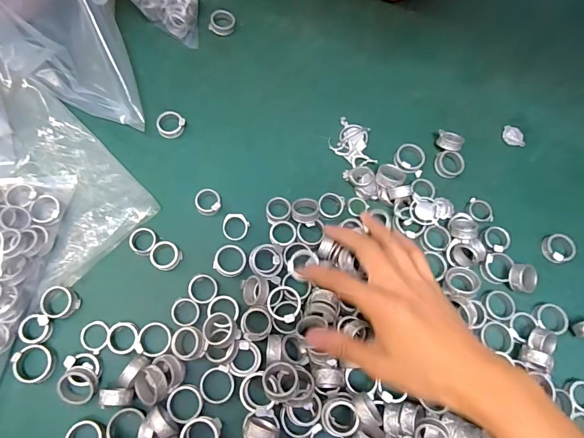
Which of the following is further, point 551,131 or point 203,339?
point 551,131

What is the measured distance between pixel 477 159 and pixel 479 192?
0.036 meters

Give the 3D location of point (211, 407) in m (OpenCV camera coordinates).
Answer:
(-0.063, 0.144, 0.299)

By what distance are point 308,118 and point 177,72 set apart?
0.464 feet

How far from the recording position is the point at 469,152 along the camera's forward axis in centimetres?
40.2

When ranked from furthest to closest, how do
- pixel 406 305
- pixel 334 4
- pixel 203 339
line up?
1. pixel 334 4
2. pixel 203 339
3. pixel 406 305

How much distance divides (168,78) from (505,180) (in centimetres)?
34.4

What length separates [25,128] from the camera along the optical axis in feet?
1.140

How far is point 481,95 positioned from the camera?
0.422m

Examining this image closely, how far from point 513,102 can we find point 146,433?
0.448 metres

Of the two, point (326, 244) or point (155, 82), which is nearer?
point (326, 244)

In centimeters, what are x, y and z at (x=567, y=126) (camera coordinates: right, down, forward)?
(26.8, -9.1, 41.3)

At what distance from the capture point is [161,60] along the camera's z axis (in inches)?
15.64

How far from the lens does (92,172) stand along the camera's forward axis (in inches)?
13.47

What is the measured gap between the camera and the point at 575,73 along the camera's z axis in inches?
16.99

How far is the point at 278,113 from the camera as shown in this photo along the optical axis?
1.300 ft

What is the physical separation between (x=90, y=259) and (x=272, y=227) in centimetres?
15.7

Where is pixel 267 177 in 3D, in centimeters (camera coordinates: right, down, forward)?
(-2.5, -3.9, 37.1)

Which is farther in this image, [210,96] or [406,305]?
[210,96]

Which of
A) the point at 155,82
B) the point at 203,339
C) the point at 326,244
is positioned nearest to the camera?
the point at 203,339

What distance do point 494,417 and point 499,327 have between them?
109mm

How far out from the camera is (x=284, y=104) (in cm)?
39.9

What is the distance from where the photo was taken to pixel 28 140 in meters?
0.347
